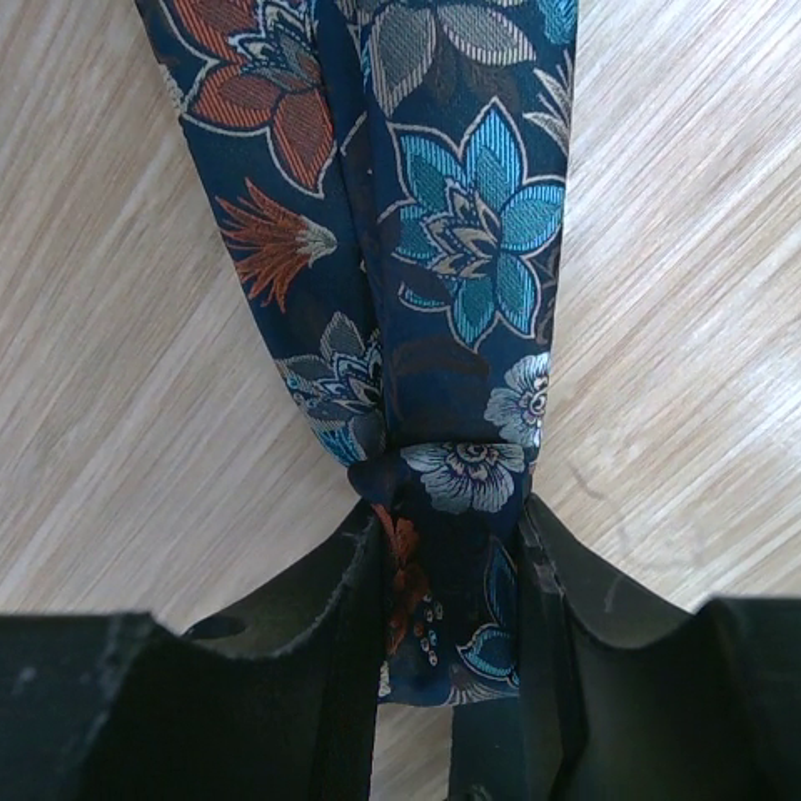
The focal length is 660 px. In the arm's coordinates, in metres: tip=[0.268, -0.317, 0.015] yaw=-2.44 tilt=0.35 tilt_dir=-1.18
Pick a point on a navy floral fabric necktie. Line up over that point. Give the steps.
Navy floral fabric necktie: at (379, 141)
Going straight down, the gripper lands at: (454, 484)
Error right in the picture ≈ -0.011 m
Error up in the picture ≈ 0.076 m
Picture right, in the arm's axes = (cos(yaw), sin(yaw)) = (cos(-2.44), sin(-2.44)) = (-0.764, -0.645)
Picture up, in the arm's axes = (-sin(yaw), cos(yaw)) = (0.645, -0.764)
Move = error right × picture right + error up × picture up = -0.011 × (-0.764, -0.645) + 0.076 × (0.645, -0.764) = (0.057, -0.051) m
New position = tip + move = (0.268, -0.317) + (0.057, -0.051) = (0.325, -0.368) m
Distance to move = √(0.057² + (-0.051)²) = 0.076 m
Already lined up (within 0.02 m)? 0.076 ≥ 0.02, so no
